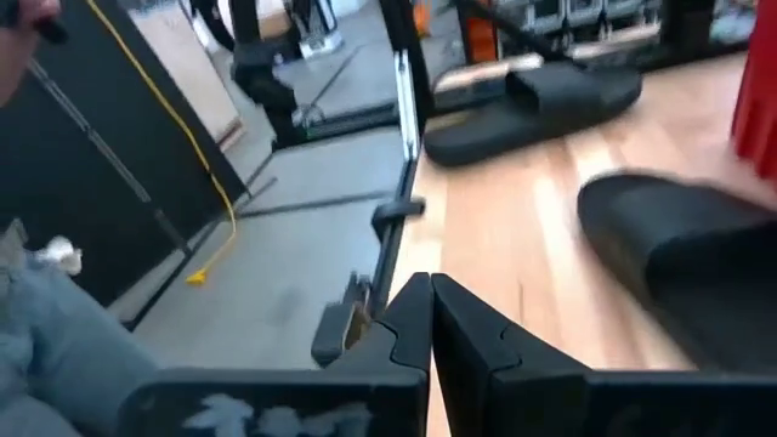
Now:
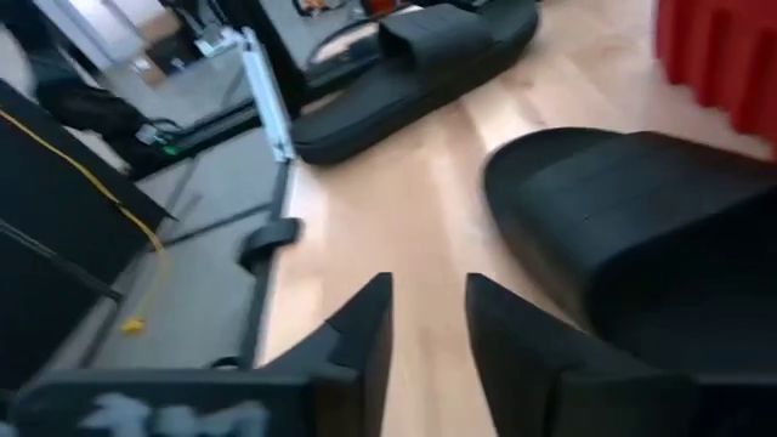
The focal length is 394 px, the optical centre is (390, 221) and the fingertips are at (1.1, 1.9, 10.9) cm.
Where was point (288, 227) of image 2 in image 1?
[415, 204]
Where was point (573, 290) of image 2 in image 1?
[636, 266]
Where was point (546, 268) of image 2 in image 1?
[618, 254]
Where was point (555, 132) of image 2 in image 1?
[638, 178]
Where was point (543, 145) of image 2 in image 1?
[627, 183]
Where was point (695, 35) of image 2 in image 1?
[761, 126]
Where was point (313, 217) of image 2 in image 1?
[435, 200]
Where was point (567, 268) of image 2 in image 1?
[633, 254]
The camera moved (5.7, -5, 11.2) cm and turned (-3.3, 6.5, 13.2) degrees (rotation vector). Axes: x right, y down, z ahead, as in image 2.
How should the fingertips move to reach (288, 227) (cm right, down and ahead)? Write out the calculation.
Same point in image 1: (415, 204)
Lens distortion: small
With the camera's turn undone = (415, 204) rotated by (3.3, -6.5, -13.2) degrees = (363, 181)
Shift in x = 363 − 288 = 75 px
Pixels from centre = 363 − 390 = -27 px
Depth = (focal length × move right − pixels from centre × move ahead) / shift = (394 × 5.7 − (-27) × 11.2) / 75 = (2245.8 − (-302.4)) / 75 = 2548.2 / 75 = 34.0 cm
Right of the camera = (x − centre x) × depth / focal length = (288 − 390) × 34.0 / 394 = -8.8 cm
Down from the camera = (y − centre y) × depth / focal length = (227 − 221) × 34.0 / 394 = 0.5 cm
From the fingertips = (right, down, depth) − fingertips = (-8.8, 0.5, 34.0) − (1.1, 1.9, 10.9) = (-9.9, -1.4, 23.1) cm
Between the fingers? no
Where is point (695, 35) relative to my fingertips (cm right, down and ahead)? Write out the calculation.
Same point in image 1: (761, 126)
Lens distortion: small
With the camera's turn undone = (761, 126) rotated by (3.3, -6.5, -13.2) degrees = (661, 39)
Shift in x = 661 − 695 = -34 px
Pixels from centre = 661 − 390 = 271 px
Depth = (focal length × move right − pixels from centre × move ahead) / shift = (394 × 5.7 − 271 × 11.2) / (-34) = (2245.8 − 3035.2) / (-34) = -789.4 / (-34) = 23.2 cm
Right of the camera ≈ 18.2 cm
Down from the camera ≈ -11.1 cm
From the fingertips = (right, down, depth) − fingertips = (18.2, -11.1, 23.2) − (1.1, 1.9, 10.9) = (17.1, -13.0, 12.3) cm
Between the fingers? no
